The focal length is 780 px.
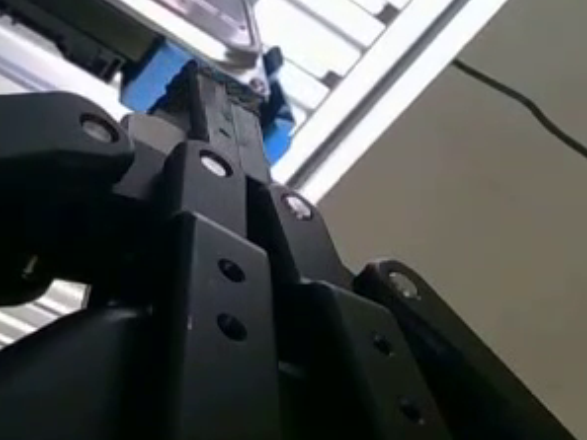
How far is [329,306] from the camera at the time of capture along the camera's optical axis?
0.096 meters

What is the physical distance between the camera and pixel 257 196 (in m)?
0.124

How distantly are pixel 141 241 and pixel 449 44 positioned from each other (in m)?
0.290

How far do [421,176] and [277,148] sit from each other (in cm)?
126.9

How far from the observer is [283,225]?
115mm

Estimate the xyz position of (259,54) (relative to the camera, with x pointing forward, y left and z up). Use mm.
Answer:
(207, 9, 45)

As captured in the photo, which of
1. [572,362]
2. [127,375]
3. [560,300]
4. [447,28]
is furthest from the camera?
[572,362]

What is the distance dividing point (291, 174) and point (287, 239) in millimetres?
293

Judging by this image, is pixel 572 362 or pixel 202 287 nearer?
pixel 202 287

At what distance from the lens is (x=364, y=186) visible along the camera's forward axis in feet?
4.707

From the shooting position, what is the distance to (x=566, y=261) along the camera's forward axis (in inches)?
63.06

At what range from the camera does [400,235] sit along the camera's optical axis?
1.524 meters

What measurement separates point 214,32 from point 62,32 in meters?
0.039

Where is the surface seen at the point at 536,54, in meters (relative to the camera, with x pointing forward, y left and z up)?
(1.288, -0.385, 0.268)

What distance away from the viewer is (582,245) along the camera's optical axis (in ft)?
5.182

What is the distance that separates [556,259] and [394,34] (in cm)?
132.5

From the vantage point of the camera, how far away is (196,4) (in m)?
0.197

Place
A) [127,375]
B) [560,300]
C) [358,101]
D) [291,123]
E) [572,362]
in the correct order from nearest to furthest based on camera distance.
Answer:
[127,375] → [291,123] → [358,101] → [560,300] → [572,362]

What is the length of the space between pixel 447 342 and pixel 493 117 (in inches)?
51.71

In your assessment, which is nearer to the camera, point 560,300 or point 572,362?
point 560,300

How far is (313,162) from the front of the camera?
40.1cm

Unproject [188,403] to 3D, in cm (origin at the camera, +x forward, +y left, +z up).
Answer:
(7.0, 0.9, -1.6)

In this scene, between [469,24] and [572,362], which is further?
[572,362]
